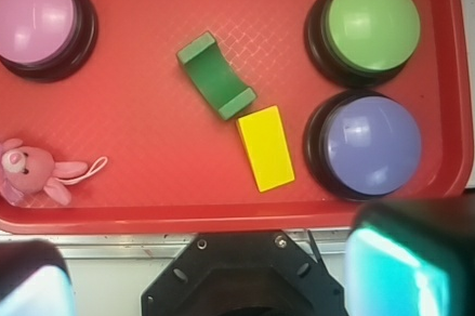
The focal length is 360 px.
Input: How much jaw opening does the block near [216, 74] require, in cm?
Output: The real-world width of the block near [216, 74] is close to 3.0 cm.
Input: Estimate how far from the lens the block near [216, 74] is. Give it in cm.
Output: Relative to the camera, the block near [216, 74] sits at a depth of 27.0 cm.
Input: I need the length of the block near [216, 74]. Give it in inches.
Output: Measured end to end, the block near [216, 74] is approximately 2.3 in.
